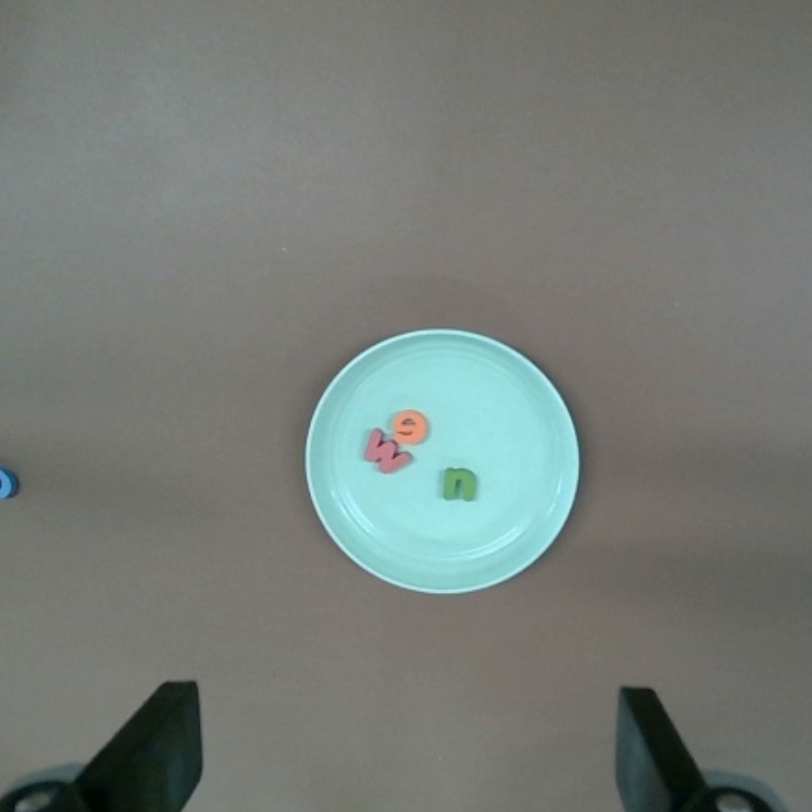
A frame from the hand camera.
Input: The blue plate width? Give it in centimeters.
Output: Around 19.9 centimetres
